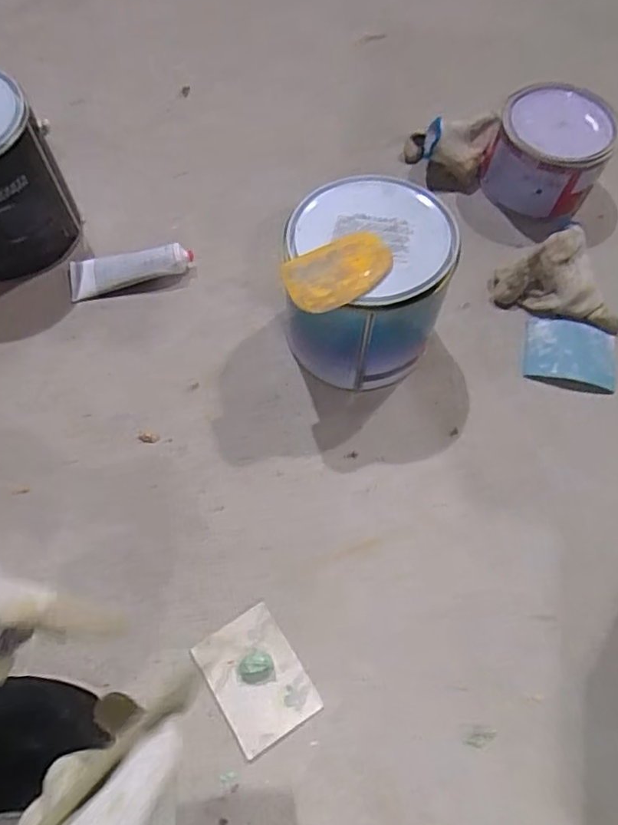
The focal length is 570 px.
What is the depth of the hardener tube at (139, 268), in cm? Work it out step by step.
Edges: (69, 282), (193, 260)
Actual size ≈ 15.0 cm
Size in the image = √((193 − 69)² + (282 − 260)²) = 126 px
Depth = focal length × actual size / size in the image = 570 × 15.0 / 126 = 67.9 cm
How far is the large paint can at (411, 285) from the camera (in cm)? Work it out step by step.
Edges: (371, 175), (371, 390)
Actual size ≈ 21.7 cm
Size in the image = 390 − 175 = 215 px
Depth = focal length × actual size / size in the image = 570 × 21.7 / 215 = 57.5 cm
